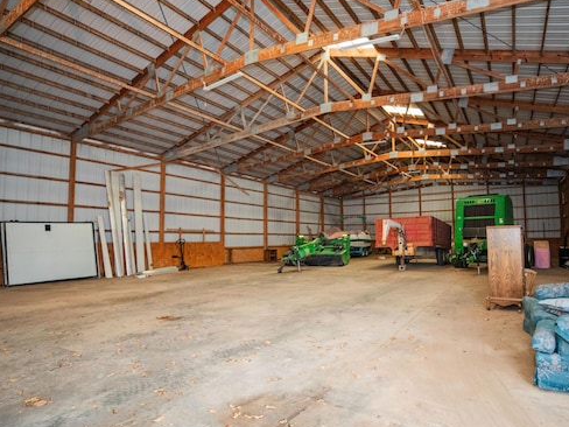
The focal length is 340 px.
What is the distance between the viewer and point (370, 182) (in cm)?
2562

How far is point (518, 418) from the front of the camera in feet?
7.76

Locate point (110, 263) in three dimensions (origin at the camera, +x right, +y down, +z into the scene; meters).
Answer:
(-6.74, 1.95, 13.93)

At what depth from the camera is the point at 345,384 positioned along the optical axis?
3094 mm

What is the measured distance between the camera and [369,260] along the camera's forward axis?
1994 cm

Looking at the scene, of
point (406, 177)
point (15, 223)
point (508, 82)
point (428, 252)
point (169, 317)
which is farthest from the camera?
point (406, 177)

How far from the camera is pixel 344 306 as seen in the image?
6.65m

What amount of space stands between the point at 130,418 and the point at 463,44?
34.4 ft

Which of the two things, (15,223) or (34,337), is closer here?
(34,337)

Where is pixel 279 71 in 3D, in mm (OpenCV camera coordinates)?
(-137, -5117, 12304)

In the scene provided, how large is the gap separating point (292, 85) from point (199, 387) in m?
12.2

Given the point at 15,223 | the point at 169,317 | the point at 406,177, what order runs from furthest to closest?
the point at 406,177, the point at 15,223, the point at 169,317

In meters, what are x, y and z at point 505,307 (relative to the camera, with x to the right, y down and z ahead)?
(4.16, 1.77, 5.99)

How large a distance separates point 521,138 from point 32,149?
2091 cm

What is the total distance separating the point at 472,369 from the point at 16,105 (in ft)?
48.3

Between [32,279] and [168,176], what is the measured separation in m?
7.32

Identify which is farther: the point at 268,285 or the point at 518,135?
the point at 518,135

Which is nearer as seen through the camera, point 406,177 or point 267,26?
point 267,26

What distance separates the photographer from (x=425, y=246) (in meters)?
14.0

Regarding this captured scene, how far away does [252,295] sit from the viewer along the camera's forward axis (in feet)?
27.3

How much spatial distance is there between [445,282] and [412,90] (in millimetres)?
7691

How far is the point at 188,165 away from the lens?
1837cm

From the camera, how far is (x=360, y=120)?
1708cm
